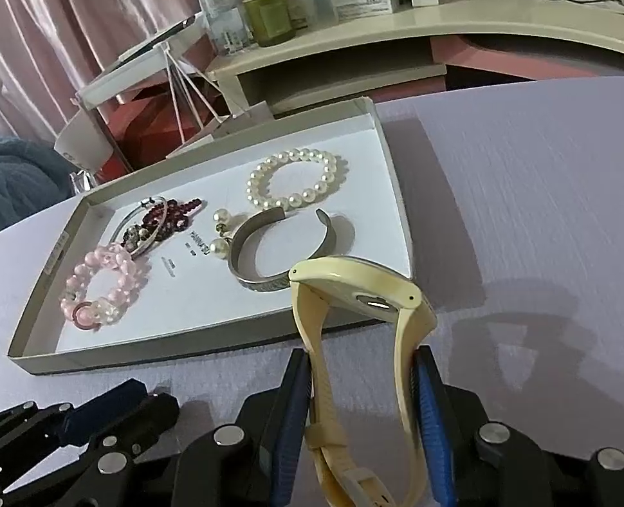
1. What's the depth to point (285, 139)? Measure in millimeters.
Roughly 321 millimetres.
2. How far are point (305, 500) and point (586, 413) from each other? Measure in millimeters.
They're about 122 millimetres apart.
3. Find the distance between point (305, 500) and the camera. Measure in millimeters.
Point (305, 500) sits about 142 millimetres away.
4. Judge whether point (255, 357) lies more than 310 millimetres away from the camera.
no
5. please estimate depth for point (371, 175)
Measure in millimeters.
Estimated at 267 millimetres.
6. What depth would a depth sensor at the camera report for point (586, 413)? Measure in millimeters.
The depth is 124 millimetres.
